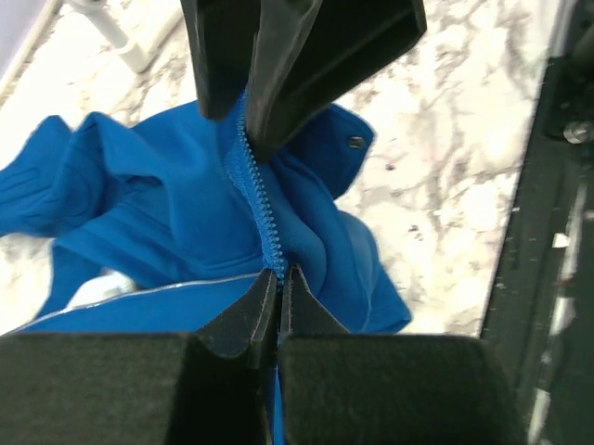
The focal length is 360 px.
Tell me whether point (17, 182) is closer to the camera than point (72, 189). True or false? False.
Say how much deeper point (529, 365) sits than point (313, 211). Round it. Roughly 18 cm.
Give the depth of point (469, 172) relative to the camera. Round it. It's 42 cm away.
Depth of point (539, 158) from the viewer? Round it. Looks like 41 cm.
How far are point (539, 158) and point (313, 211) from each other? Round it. I'd say 37 cm.
